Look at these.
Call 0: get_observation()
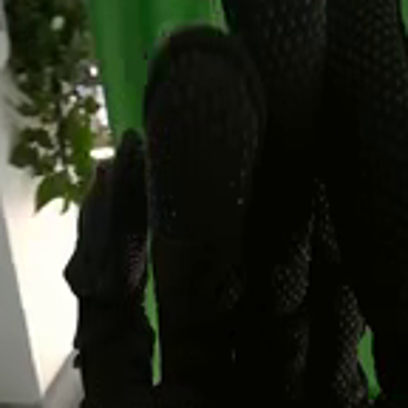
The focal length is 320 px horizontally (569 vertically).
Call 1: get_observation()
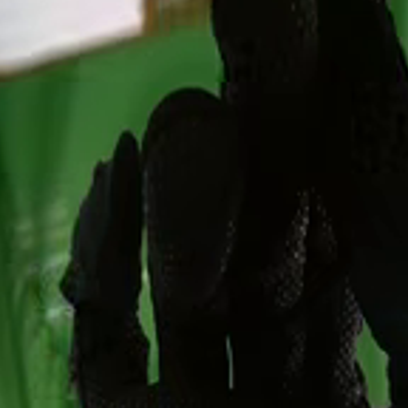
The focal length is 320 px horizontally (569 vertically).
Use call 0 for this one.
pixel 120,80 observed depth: 131 centimeters
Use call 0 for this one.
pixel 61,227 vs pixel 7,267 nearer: pixel 7,267
